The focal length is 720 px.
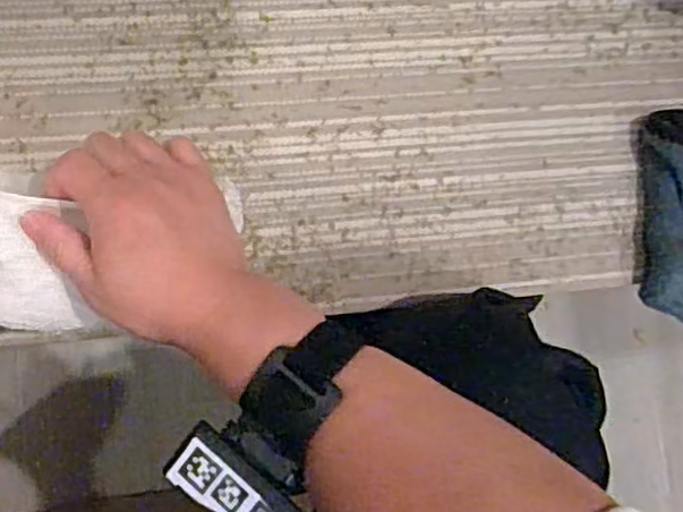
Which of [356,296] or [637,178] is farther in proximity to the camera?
[637,178]

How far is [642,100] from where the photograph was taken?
0.537 metres

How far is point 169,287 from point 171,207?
0.128 feet

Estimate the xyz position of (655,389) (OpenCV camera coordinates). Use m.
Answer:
(0.417, 0.179, 1.123)

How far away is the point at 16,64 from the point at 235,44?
0.437ft

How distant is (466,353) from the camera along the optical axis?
1.523 ft

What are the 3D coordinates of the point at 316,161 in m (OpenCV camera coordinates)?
(-0.018, -0.060, 0.455)

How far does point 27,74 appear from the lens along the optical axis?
39.2 centimetres

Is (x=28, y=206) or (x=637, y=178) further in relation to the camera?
(x=637, y=178)

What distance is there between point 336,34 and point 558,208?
0.187m

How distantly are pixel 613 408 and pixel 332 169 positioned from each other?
80.5 cm

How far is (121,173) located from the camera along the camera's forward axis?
334 millimetres

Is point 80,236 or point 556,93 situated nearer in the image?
point 80,236

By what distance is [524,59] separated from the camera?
0.507m

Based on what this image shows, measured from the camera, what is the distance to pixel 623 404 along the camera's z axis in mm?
1124

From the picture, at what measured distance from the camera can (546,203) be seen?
0.511 meters

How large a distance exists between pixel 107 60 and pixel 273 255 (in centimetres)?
15.6

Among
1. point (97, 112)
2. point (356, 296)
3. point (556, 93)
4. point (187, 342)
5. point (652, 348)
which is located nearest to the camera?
point (187, 342)

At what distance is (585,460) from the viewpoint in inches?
17.30

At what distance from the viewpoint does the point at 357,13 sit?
46.5cm

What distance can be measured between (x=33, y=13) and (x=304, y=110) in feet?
0.574

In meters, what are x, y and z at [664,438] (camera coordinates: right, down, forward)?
(0.431, 0.248, 1.134)

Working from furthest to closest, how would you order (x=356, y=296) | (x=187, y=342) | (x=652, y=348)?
(x=652, y=348) > (x=356, y=296) > (x=187, y=342)
